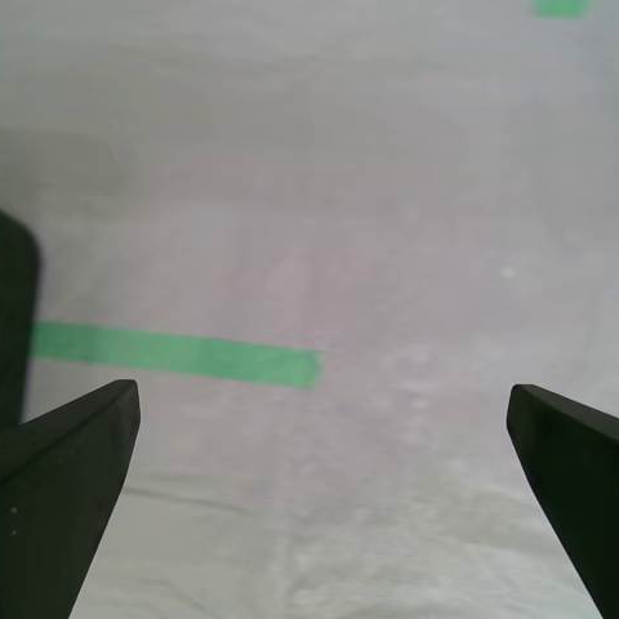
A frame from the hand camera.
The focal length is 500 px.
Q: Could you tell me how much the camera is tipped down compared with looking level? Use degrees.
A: 84°
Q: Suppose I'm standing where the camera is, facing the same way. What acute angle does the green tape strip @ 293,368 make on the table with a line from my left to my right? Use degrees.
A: 7°
